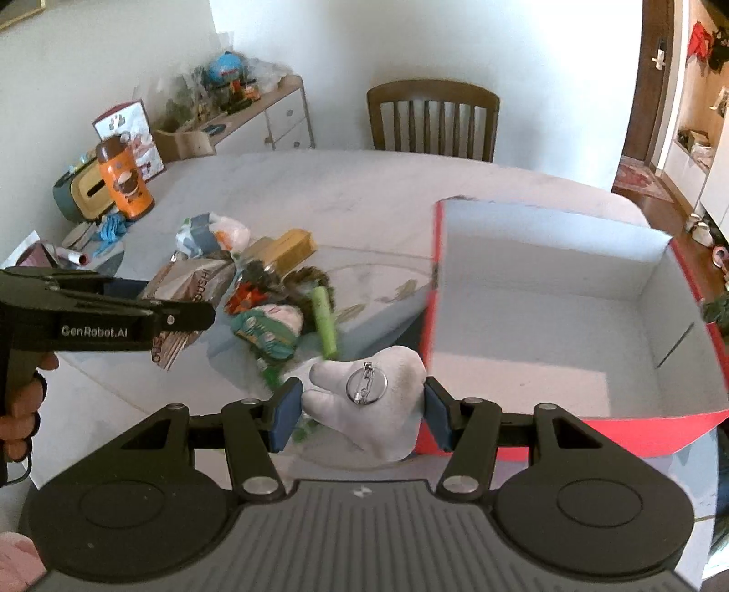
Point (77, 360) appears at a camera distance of 369 millimetres.
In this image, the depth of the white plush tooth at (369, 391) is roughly 130 millimetres.
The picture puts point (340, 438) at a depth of 282 millimetres.
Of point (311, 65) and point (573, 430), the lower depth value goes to point (573, 430).
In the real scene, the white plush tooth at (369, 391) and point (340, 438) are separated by 175 millimetres, point to point.
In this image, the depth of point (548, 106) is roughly 949 millimetres.
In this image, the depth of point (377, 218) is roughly 487 millimetres.
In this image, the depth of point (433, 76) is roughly 1012 millimetres.
